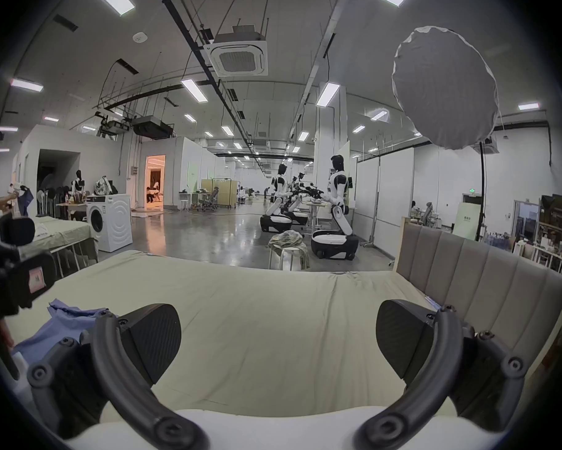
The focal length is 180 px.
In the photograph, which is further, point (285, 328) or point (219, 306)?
point (219, 306)

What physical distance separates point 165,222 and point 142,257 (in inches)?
163.38

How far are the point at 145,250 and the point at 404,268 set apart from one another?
3.211 metres

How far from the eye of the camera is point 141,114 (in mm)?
4840

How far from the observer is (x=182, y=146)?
6.053m

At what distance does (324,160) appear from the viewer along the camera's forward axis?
19.137ft

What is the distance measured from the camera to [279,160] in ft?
26.068

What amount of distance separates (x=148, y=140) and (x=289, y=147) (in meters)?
6.702

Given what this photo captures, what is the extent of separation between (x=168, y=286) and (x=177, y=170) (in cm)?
710.6

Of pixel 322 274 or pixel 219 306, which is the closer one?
pixel 219 306

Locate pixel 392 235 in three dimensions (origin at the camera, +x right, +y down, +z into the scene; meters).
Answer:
(1.879, 0.186, 2.600)

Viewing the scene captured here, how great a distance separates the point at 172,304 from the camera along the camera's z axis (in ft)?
1.907

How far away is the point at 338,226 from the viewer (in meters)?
2.649

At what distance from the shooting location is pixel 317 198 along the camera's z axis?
2.434 metres

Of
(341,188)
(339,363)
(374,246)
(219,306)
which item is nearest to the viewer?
(339,363)

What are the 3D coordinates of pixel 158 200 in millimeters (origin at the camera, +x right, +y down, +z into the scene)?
(-5468, -1080, 6567)

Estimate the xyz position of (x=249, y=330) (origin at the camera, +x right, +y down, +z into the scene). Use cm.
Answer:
(-10.5, 36.1, 53.1)

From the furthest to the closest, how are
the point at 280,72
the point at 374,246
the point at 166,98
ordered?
the point at 166,98
the point at 280,72
the point at 374,246

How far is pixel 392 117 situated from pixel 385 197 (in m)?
6.452

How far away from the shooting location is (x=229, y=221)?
17.382 feet

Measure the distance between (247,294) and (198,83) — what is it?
15.761ft

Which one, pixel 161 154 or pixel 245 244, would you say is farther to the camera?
pixel 161 154

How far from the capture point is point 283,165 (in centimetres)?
397.6
